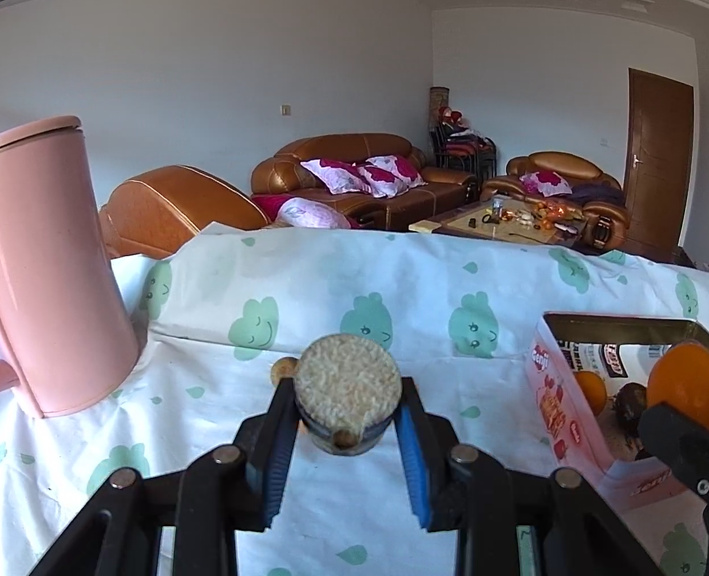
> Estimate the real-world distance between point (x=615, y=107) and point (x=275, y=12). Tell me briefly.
Straight-line distance, point (x=615, y=107) to point (x=275, y=12): 3.71 metres.
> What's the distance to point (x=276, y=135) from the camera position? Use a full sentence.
Point (x=276, y=135) is at a depth of 2.56 metres.
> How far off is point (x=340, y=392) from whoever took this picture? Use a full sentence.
From the lens, point (x=340, y=392) is about 0.10 metres away.
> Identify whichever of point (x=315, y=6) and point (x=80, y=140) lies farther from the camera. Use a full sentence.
Of point (x=315, y=6) and point (x=80, y=140), the one sitting further away is point (x=315, y=6).
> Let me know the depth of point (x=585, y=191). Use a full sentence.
The depth of point (x=585, y=191) is 2.84 metres.
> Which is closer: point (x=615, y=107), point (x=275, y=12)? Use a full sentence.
Point (x=615, y=107) and point (x=275, y=12) differ in depth, and the closer of them is point (x=275, y=12).
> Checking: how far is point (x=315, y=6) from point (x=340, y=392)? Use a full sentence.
The straight-line distance between point (x=315, y=6) and point (x=340, y=392) is 3.44 metres.
